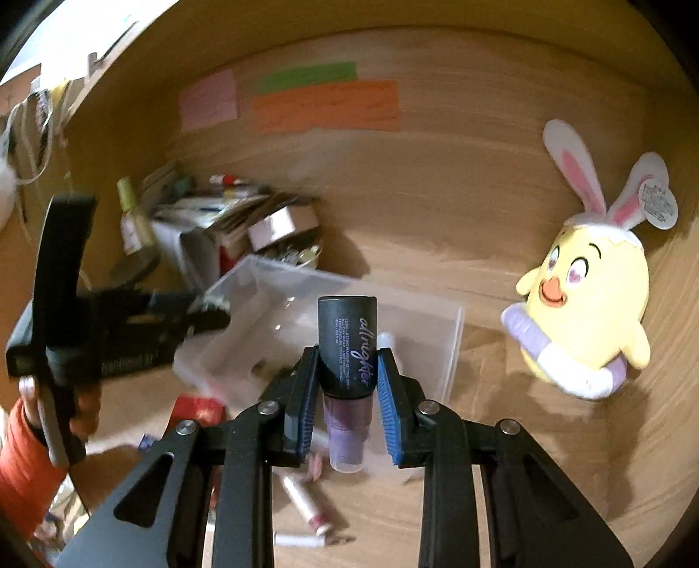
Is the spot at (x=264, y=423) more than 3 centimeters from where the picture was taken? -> Yep
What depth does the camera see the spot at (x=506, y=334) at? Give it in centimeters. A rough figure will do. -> 29 centimeters.
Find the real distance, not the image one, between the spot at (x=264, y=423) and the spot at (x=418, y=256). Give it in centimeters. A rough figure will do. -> Around 33 centimeters.
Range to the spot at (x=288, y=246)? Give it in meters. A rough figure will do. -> That's 0.36 meters.
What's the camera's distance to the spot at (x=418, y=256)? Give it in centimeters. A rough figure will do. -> Roughly 36 centimeters from the viewpoint.
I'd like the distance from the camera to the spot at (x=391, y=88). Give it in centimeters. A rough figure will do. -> Looks like 24 centimeters.
